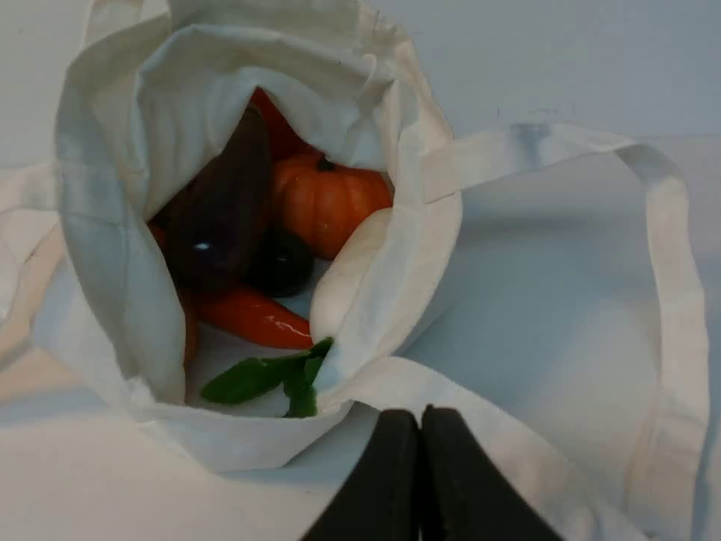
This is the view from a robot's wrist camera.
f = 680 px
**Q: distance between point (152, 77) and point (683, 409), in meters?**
approx 0.296 m

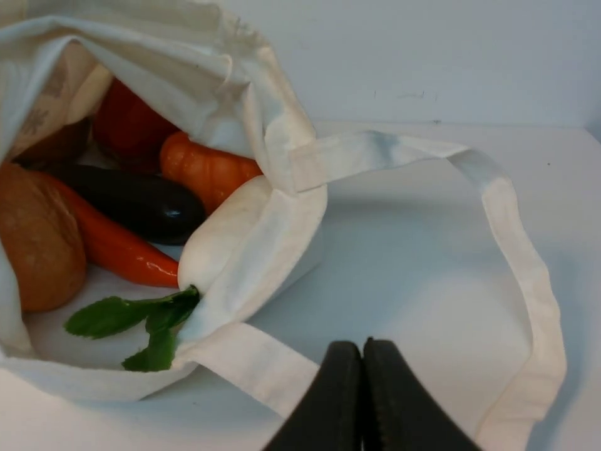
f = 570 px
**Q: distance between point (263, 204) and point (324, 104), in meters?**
approx 0.251 m

